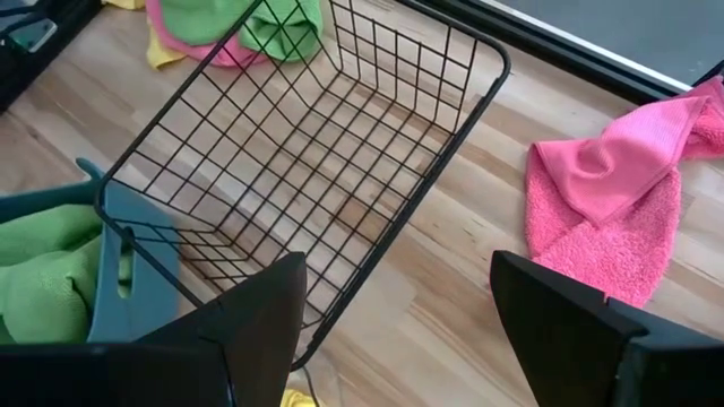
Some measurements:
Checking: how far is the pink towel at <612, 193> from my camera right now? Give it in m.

0.329

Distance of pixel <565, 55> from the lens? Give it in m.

0.383

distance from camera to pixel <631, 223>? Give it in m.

0.327

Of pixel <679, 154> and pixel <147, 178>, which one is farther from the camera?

pixel <147, 178>

